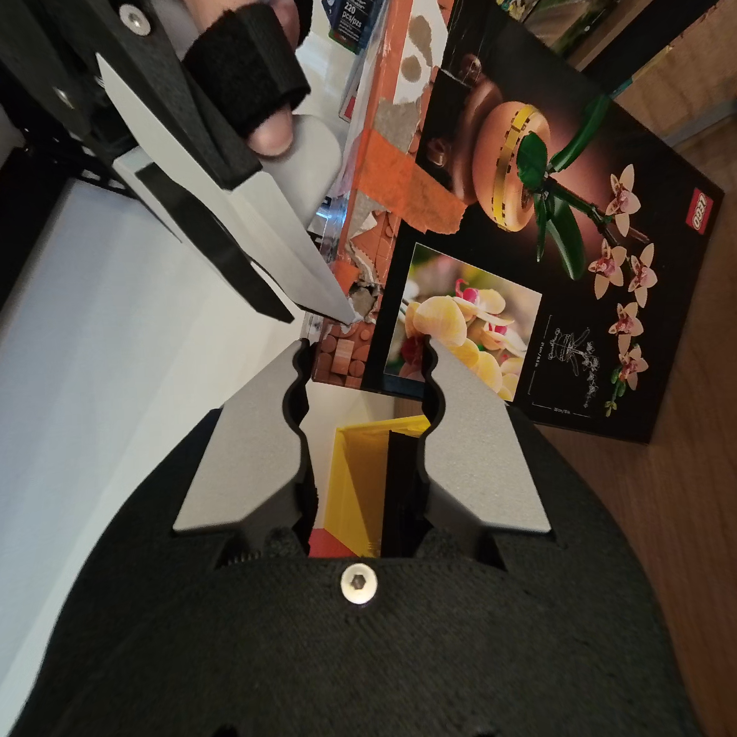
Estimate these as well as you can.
From the lens, the spot at (384, 273) is about 0.140 m away.
Looking at the flat dark toy box located at (498, 179) and the spot at (92, 311), the one further back is the spot at (92, 311).
Measured point to point, the spot at (92, 311) and the flat dark toy box located at (498, 179) are 0.510 m apart.
The distance separating the spot at (61, 3) and the spot at (384, 273) is roughly 0.112 m.
The estimated depth of the spot at (423, 40) from the camera is 0.128 m.
The distance of the spot at (516, 206) from the spot at (214, 50) is about 0.140 m.
